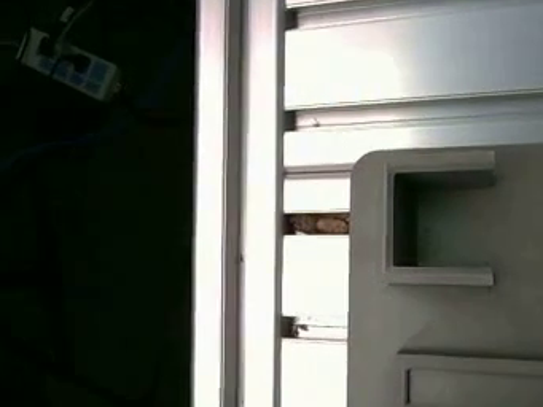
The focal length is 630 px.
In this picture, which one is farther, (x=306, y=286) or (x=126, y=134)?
(x=126, y=134)

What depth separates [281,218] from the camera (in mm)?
235

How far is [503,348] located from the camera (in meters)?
0.200

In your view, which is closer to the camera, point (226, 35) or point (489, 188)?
point (489, 188)

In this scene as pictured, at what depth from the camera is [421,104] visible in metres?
0.220

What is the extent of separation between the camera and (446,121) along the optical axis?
0.709 ft

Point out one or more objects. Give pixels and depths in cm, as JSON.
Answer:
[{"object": "slatted metal desk", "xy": [496, 23], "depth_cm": 21.2}, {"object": "U-shaped bracket", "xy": [440, 217], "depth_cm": 21.1}]

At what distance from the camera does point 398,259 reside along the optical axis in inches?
7.94

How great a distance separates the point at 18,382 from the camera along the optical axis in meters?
1.240

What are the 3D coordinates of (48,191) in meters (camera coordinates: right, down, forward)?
(-0.450, -0.024, 1.261)

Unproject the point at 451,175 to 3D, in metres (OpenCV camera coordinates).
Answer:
(0.054, -0.008, 0.194)

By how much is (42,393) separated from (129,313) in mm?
268

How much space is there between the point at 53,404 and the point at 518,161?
3.927ft

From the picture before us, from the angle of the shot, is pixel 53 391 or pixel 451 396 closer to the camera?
pixel 451 396

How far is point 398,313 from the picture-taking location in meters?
0.213

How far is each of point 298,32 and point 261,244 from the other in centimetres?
7.8

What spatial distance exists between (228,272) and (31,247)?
44.56 inches

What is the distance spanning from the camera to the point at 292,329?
230 millimetres
